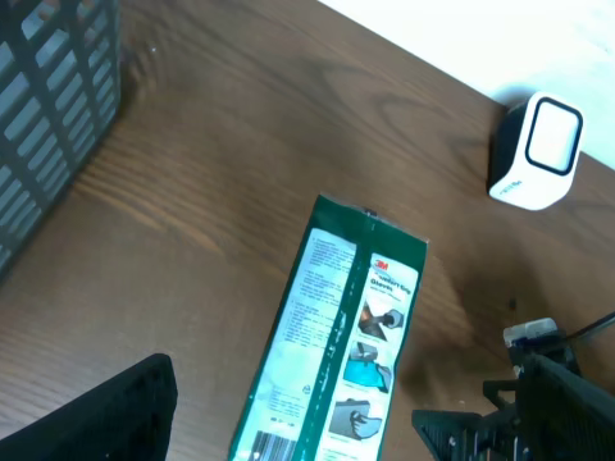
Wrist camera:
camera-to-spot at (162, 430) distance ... 9.6cm
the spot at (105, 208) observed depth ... 39.5cm
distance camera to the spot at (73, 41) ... 24.4cm
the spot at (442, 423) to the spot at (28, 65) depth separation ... 9.6cm
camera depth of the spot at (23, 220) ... 31.1cm
